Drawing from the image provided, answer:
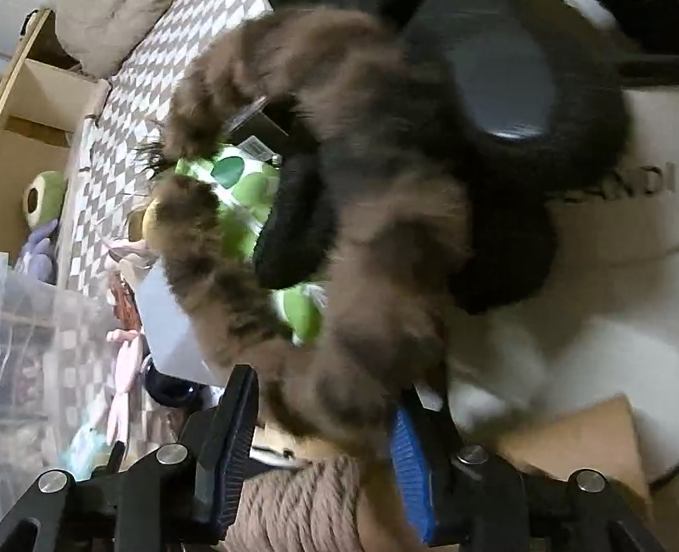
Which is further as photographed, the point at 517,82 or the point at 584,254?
the point at 584,254

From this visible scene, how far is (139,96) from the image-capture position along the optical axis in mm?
687

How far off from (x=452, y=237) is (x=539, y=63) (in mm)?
41

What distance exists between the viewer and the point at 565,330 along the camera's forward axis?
12.5 centimetres

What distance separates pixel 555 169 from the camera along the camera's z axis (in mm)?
66

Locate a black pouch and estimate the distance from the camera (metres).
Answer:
(502, 77), 0.070 metres

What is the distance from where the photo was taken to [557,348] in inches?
5.04

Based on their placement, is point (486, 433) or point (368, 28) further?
point (486, 433)

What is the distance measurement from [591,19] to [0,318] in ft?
1.800

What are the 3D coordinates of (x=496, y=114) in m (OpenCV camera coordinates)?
(0.030, -0.030, 0.068)

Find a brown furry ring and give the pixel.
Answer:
[318, 229]

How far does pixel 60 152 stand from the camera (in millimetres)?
1014

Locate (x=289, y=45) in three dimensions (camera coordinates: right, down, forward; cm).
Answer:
(-1.2, -5.7, 8.9)

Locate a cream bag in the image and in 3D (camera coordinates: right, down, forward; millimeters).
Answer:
[668,189], at (97, -25, 89)

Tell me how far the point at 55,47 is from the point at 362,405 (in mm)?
1308

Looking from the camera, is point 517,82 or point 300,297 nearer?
point 517,82

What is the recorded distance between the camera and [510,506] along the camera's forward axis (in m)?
0.060

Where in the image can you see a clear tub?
(14, 368)

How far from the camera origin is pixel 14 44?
90.6 centimetres

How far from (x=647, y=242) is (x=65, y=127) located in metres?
1.387

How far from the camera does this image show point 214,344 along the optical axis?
0.155 meters
